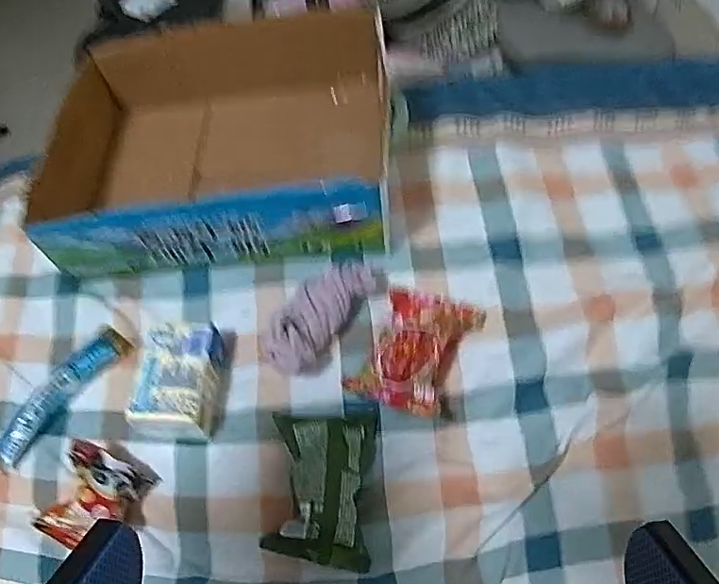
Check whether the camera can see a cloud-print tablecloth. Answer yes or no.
No
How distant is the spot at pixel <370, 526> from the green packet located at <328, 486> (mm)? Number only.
50
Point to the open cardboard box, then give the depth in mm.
<218, 132>, 668 millimeters
